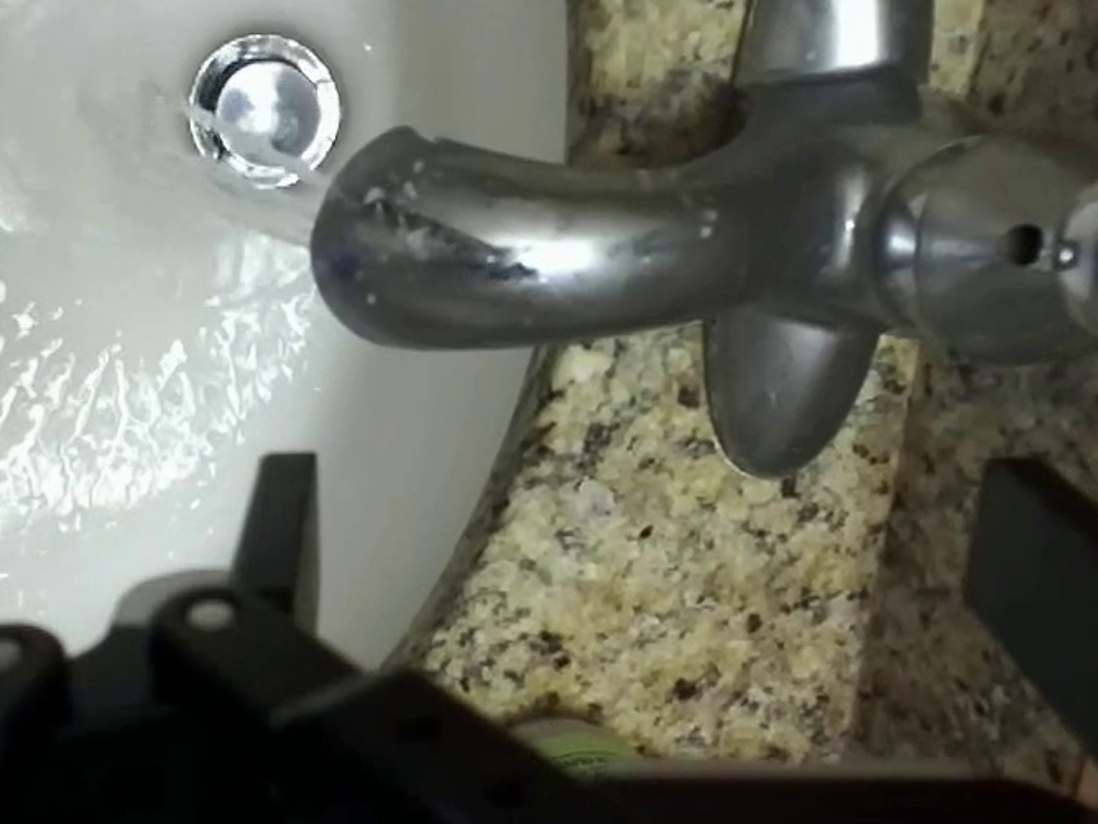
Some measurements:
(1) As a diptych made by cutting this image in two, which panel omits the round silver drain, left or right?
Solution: Right
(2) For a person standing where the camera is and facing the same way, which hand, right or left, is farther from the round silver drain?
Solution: Right
